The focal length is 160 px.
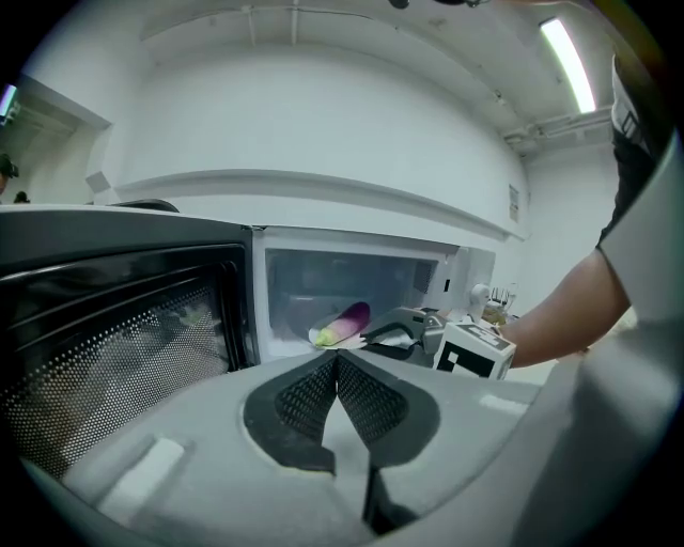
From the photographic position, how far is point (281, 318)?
368 mm

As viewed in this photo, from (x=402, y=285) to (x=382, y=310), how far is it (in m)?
0.125

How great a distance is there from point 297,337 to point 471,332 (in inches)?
11.43

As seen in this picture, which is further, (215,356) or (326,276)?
(326,276)

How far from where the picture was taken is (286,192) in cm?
118.8

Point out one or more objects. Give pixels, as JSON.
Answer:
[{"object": "eggplant", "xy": [344, 323]}]

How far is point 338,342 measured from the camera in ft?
0.858

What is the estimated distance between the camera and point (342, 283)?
20.93 inches

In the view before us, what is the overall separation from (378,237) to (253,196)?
51.11 inches

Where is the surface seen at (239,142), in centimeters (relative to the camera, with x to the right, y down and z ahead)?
(-76.3, -98.4, 92.5)

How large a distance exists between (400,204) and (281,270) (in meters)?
1.341

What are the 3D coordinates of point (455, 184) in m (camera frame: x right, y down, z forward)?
(1.213, -0.909, 1.360)

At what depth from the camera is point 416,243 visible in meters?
0.243

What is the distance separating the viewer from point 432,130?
1199 millimetres

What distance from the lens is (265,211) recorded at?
1.186 metres

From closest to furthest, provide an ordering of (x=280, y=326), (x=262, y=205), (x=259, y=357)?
(x=259, y=357)
(x=280, y=326)
(x=262, y=205)

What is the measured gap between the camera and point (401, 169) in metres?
1.219

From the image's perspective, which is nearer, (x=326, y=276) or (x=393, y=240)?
(x=393, y=240)
